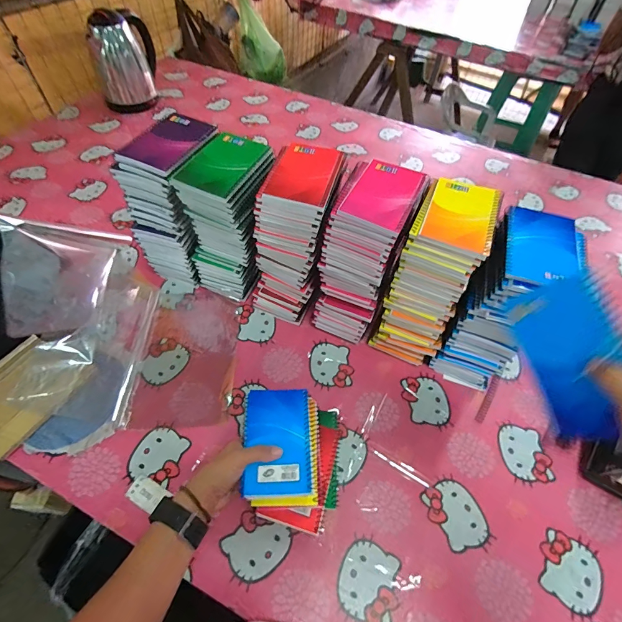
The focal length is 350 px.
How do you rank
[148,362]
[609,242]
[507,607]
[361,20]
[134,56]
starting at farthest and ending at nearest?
[361,20], [134,56], [609,242], [148,362], [507,607]

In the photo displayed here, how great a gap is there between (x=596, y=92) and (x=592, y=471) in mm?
1615

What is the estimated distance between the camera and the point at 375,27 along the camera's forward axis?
1775 millimetres

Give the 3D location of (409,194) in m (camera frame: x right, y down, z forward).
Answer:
(0.127, -0.150, 0.449)

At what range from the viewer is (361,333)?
0.59 m

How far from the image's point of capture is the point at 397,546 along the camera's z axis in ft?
1.47

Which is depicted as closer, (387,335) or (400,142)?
(387,335)

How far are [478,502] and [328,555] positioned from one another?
218 mm

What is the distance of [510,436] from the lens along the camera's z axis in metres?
0.54

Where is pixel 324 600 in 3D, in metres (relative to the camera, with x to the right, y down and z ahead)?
(0.016, 0.344, 0.414)

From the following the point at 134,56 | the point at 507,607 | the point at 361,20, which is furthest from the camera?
the point at 361,20

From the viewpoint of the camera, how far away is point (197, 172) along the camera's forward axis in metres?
0.47

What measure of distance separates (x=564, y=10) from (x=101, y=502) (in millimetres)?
2808

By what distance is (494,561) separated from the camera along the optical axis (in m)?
0.44

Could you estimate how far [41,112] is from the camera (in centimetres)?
105.5

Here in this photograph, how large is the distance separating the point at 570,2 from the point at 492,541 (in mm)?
2590

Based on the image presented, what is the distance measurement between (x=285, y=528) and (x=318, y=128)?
102.4cm

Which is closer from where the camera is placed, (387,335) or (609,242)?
(387,335)

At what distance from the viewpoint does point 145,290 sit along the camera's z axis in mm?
637

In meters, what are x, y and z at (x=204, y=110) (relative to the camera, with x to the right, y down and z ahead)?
(-0.323, -0.612, 1.062)

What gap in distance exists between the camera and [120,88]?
1.01 metres

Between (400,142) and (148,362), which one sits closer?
(148,362)

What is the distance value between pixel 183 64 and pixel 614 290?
144.8 centimetres
